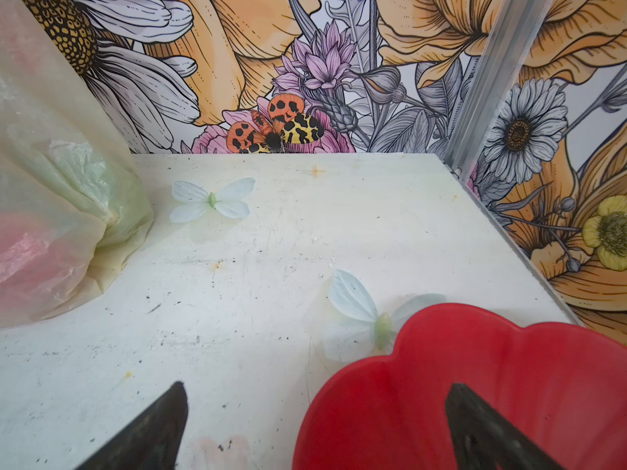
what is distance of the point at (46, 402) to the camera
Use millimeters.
168 mm.
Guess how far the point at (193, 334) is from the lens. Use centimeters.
20.3 cm.
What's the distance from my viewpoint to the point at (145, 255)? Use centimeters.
26.1 cm.
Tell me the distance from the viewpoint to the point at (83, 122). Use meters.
0.240 m.
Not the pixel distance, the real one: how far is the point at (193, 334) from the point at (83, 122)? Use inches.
7.9 in.
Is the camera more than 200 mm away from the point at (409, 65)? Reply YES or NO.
YES.
